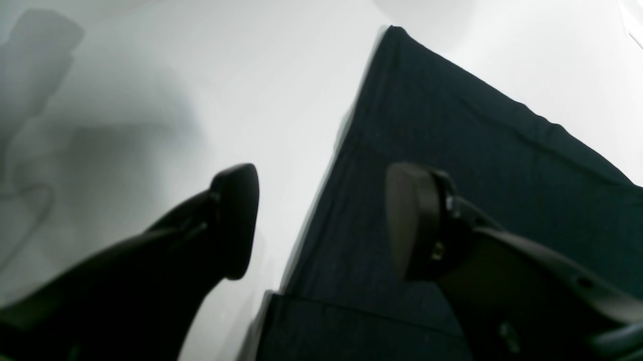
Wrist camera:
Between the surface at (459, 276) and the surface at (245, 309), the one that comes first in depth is the surface at (459, 276).
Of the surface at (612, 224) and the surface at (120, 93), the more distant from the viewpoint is the surface at (612, 224).
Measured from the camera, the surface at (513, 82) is 31.5 cm away.
